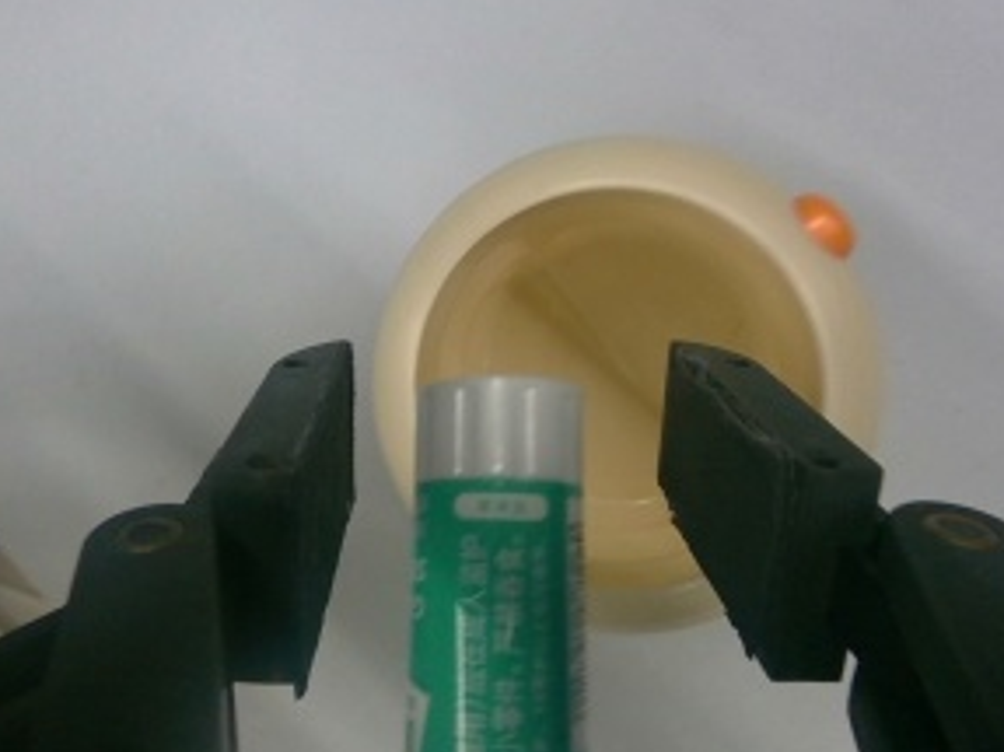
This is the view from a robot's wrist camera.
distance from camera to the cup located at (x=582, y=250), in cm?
I'd say 24.2 centimeters.

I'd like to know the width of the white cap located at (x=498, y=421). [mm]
Probably around 11 millimeters.

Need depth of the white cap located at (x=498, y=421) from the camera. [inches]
That's 3.5 inches.

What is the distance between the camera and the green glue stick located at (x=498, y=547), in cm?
It's about 8.6 centimeters away.

